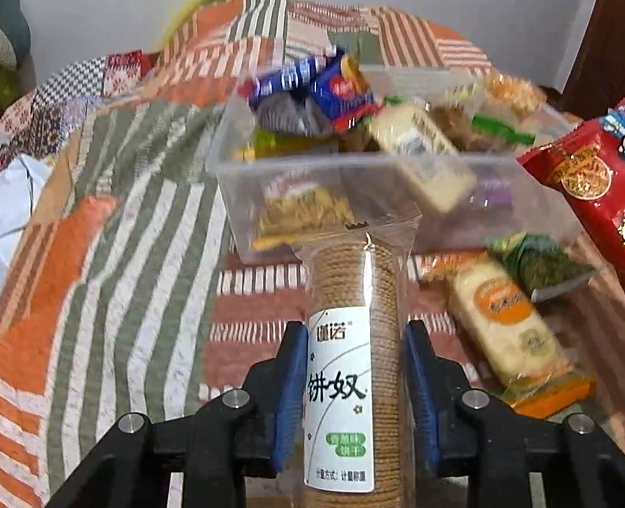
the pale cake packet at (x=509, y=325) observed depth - 14.9 centimetres
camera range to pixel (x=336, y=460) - 8.6 centimetres
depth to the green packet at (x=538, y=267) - 17.5 centimetres
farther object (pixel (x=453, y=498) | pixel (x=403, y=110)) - pixel (x=403, y=110)
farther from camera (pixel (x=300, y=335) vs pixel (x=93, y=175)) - pixel (x=93, y=175)
